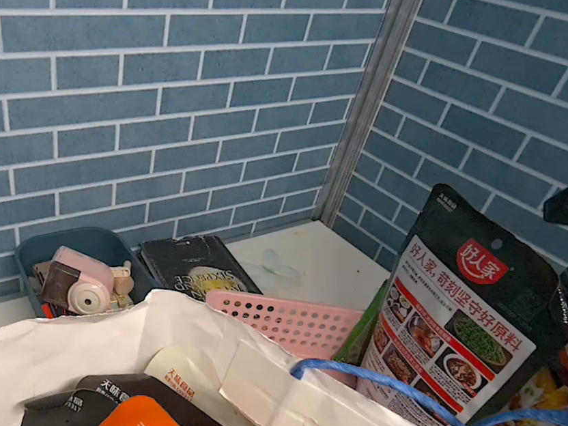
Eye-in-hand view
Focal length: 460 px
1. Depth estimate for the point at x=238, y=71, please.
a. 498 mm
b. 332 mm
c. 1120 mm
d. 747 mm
d. 747 mm
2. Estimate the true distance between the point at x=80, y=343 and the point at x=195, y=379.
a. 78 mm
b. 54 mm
a. 78 mm
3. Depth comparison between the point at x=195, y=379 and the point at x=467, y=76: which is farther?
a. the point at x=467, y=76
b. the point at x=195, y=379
a. the point at x=467, y=76
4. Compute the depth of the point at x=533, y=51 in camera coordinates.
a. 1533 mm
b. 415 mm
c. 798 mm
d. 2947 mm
c. 798 mm
